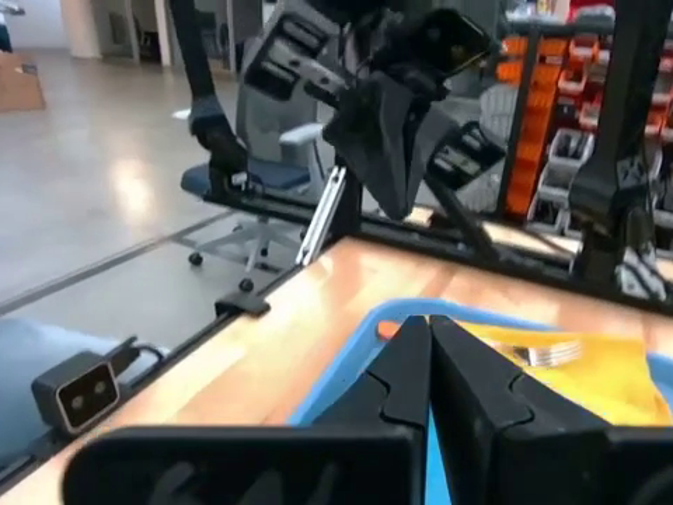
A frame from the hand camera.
Find the distance between the napkin seen at (589,368) and the camera. Roughly 414mm from the viewpoint.
Which object lies further away from the lens, pixel (253,70) or pixel (616,97)? Pixel (616,97).
Pixel (638,166) and pixel (108,84): which of them is farther from the lens? Pixel (108,84) is the more distant one.
Guess how far pixel (581,195) is from the lens. Roughly 532mm.
